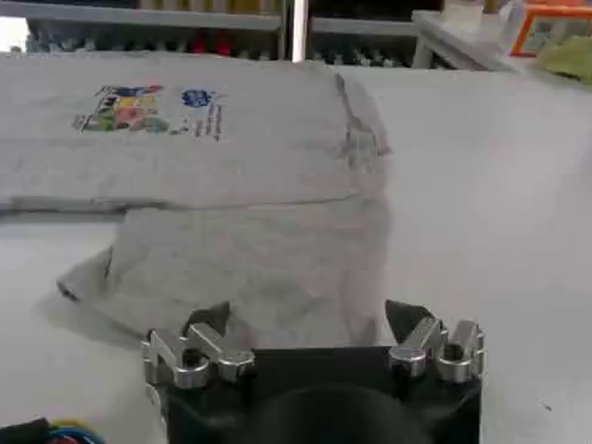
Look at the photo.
Is the separation between the spot at pixel <205, 157> and the camera under 200 mm?
Answer: No
Is the separation between the spot at pixel <329, 45> and the camera under 930 mm?
Answer: No
Is the separation between the spot at pixel <547, 284> and the camera under 100 mm?
Answer: No
